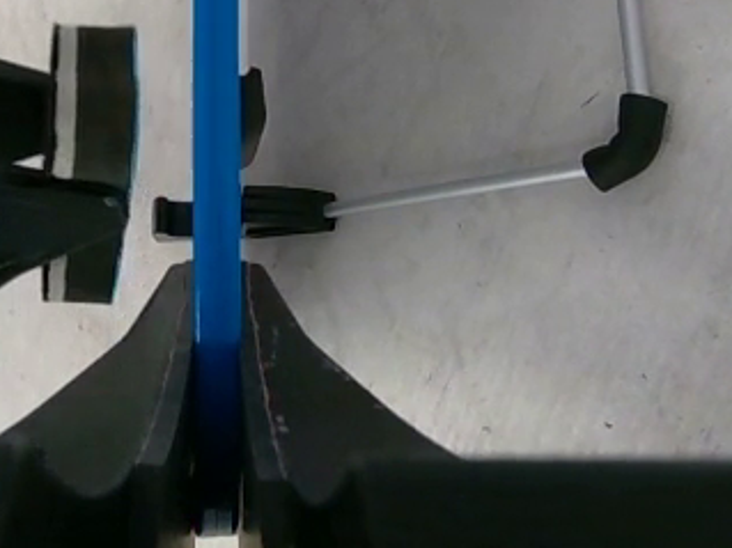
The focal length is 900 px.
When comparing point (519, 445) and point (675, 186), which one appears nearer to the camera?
point (675, 186)

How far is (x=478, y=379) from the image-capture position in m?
0.264

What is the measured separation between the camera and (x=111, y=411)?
87 millimetres

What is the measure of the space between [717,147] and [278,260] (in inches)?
5.80

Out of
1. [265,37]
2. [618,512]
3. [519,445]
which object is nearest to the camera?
[618,512]

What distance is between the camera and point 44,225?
0.195 meters

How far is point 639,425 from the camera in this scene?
0.235 metres

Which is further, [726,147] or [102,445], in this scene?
[726,147]

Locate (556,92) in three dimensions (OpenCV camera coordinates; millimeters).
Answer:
(51, -49, 248)

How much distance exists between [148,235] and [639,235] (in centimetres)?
20.3

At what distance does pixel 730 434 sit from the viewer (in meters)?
0.222

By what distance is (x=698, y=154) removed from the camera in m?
0.226

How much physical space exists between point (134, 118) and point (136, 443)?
0.406 feet

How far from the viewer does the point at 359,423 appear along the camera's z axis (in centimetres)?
8.9

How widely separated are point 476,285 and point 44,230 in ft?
0.408

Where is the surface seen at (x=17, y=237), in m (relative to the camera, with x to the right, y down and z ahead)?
(-0.079, -0.008, 0.194)

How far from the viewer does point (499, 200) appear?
10.22 inches

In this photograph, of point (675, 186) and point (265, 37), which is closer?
point (675, 186)

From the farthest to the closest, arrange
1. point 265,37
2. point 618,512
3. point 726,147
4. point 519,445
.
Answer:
point 265,37 → point 519,445 → point 726,147 → point 618,512

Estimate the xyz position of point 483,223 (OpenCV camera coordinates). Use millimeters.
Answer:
(32, -15, 263)

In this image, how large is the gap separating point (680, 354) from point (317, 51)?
152 millimetres

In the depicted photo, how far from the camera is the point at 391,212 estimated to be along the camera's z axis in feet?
0.931
